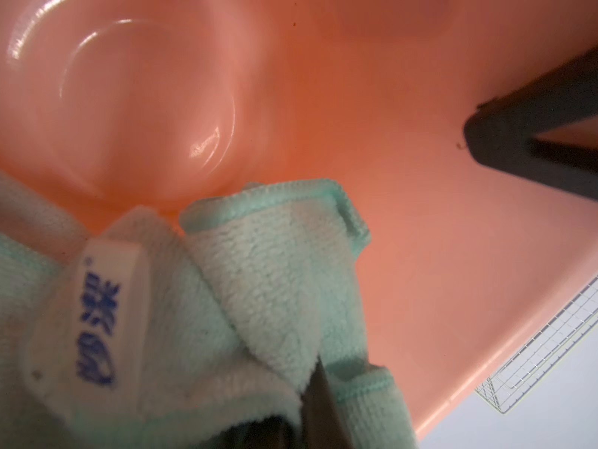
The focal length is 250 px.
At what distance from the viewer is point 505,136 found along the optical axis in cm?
7.4

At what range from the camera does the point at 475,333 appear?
102 millimetres

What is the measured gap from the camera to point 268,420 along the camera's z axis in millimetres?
61

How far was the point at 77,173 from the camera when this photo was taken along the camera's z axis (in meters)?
0.145

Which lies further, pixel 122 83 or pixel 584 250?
pixel 122 83

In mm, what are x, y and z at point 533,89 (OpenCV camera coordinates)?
(59, -32, 65)

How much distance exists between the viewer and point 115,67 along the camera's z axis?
13.8 centimetres

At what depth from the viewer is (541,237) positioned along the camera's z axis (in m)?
0.087

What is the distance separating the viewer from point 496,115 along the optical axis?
0.238 ft

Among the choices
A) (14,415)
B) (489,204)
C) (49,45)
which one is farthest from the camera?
(49,45)

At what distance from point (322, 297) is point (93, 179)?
15.6 centimetres

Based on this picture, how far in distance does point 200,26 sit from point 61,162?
0.108 meters

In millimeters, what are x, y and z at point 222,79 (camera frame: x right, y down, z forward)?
(-49, -87, 159)

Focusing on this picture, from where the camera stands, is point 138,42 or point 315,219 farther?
point 138,42

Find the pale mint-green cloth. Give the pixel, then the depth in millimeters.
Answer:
[268, 272], 70 millimeters

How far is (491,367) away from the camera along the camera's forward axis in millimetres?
100

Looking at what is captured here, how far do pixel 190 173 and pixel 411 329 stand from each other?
0.156 meters
